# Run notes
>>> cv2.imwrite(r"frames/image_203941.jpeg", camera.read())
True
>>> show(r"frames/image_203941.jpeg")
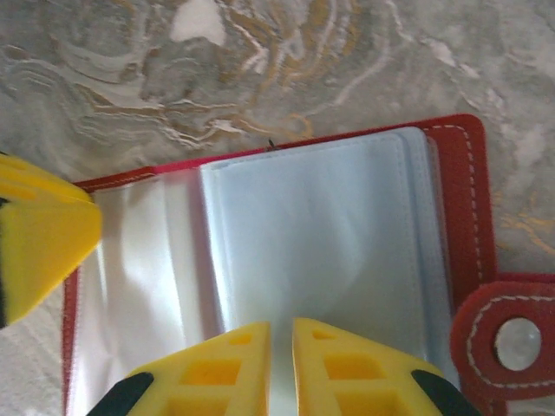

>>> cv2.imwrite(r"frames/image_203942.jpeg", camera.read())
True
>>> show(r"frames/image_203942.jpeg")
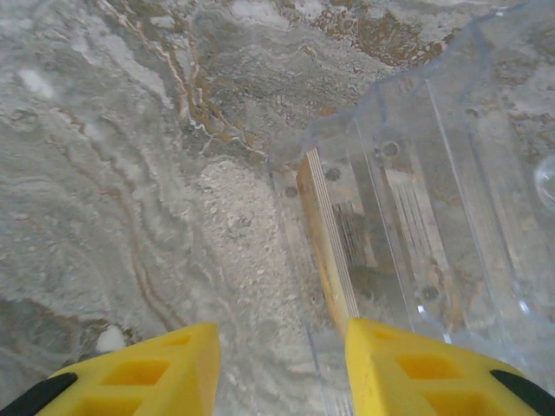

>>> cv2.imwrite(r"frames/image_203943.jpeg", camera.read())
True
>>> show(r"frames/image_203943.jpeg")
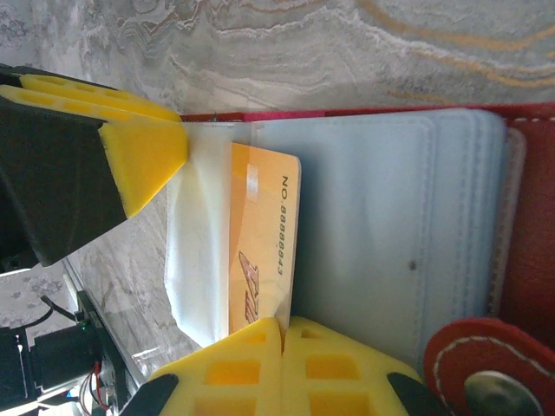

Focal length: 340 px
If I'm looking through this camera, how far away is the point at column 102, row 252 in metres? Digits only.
0.351
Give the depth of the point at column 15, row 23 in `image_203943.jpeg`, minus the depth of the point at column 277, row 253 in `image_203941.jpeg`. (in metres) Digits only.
0.437
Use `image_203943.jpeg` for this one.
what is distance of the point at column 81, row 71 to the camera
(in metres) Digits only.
0.316
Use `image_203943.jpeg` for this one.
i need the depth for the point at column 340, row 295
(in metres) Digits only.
0.085
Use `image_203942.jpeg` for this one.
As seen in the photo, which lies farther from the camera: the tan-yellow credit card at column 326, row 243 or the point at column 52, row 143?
point at column 52, row 143
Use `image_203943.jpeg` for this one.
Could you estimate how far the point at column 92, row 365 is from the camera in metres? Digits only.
0.399
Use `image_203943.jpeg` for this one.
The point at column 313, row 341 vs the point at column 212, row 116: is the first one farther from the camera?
no
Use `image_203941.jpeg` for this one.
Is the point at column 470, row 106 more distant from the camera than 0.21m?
no
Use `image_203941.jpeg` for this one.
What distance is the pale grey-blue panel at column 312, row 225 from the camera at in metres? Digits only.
0.091
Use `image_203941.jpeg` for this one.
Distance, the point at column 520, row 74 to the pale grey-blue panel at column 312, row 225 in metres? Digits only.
0.063
